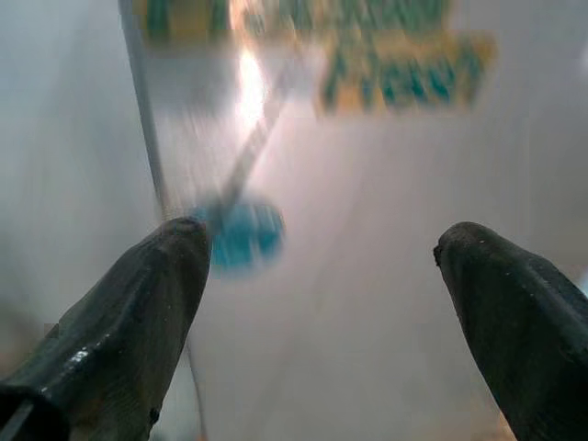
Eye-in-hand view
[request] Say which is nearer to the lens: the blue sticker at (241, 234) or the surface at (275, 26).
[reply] the surface at (275, 26)
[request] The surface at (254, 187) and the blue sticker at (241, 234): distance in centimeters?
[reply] 3.3 cm
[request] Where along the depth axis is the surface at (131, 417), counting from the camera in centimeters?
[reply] 6.5 cm
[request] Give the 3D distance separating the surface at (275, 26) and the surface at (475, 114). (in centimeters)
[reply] 12.7 cm
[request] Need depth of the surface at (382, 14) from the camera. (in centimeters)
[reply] 17.8 cm
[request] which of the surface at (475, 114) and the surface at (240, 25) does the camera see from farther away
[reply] the surface at (475, 114)
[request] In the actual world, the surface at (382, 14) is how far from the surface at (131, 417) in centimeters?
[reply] 18.8 cm
